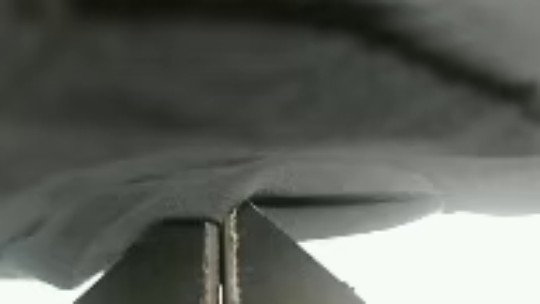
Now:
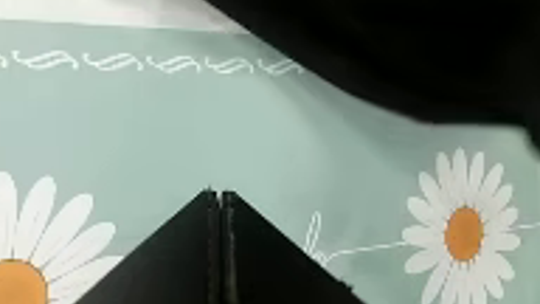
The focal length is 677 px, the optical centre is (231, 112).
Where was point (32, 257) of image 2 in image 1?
out of view
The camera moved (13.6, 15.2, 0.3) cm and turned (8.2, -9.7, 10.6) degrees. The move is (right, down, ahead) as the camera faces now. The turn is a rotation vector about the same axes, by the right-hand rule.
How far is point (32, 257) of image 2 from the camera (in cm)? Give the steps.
Same point in image 1: out of view, so can't triangulate
Estimated depth ≈ 32.2 cm
